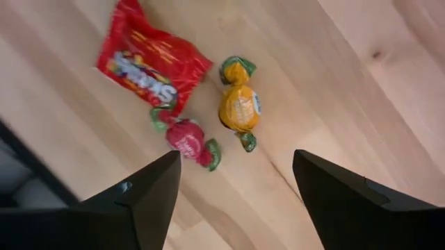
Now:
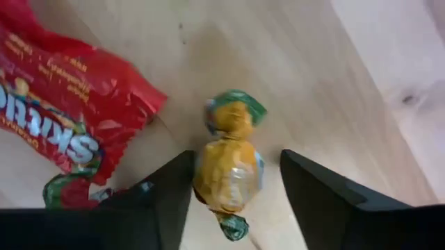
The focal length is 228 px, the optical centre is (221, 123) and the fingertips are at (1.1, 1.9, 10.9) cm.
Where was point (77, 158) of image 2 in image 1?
[163, 99]
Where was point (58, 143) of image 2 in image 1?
[154, 90]
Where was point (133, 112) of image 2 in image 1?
[194, 70]
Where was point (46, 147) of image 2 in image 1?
[147, 94]
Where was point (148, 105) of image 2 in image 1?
[202, 66]
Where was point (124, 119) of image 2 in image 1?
[189, 75]
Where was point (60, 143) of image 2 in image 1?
[155, 90]
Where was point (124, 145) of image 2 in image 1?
[189, 92]
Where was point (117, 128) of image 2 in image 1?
[185, 80]
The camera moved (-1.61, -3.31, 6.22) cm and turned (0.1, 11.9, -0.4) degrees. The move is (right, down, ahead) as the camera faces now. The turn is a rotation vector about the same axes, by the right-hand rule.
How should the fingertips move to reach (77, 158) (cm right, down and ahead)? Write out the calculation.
In image 1: (163, 99)
Lens distortion: small
With the camera's turn undone = (163, 99) rotated by (-0.1, -11.9, 0.4) degrees = (109, 97)
Parallax in y = 97 − 158 = -61 px
Pixels from centre = 97 − 123 = -26 px
Depth = (focal length × move down − pixels from centre × move ahead) / parallax = (228 × (-3.31) − (-26) × 6.22) / (-61) = (-754.68 − (-161.72)) / (-61) = -592.96 / (-61) = 9.7 cm
Right of the camera = (x − centre x) × depth / focal length = (77 − 221) × 9.7 / 228 = -6.1 cm
Down from the camera = (y − centre y) × depth / focal length = (158 − 123) × 9.7 / 228 = 1.5 cm
Offset = (right, down, depth) − fingertips = (-6.1, 1.5, 9.7) − (1.1, 1.9, 10.9) = (-7.2, -0.4, -1.2) cm
Between the fingers? no
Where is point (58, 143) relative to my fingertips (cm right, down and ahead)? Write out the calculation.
In image 1: (154, 90)
Lens distortion: small
With the camera's turn undone = (154, 90) rotated by (-0.1, -11.9, 0.4) degrees = (99, 87)
Parallax in y = 87 − 143 = -56 px
Pixels from centre = 87 − 123 = -36 px
Depth = (focal length × move down − pixels from centre × move ahead) / parallax = (228 × (-3.31) − (-36) × 6.22) / (-56) = (-754.68 − (-223.92)) / (-56) = -530.76 / (-56) = 9.5 cm
Right of the camera = (x − centre x) × depth / focal length = (58 − 221) × 9.5 / 228 = -6.8 cm
Down from the camera = (y − centre y) × depth / focal length = (143 − 123) × 9.5 / 228 = 0.8 cm
Offset = (right, down, depth) − fingertips = (-6.8, 0.8, 9.5) − (1.1, 1.9, 10.9) = (-7.9, -1.1, -1.4) cm
Between the fingers? no
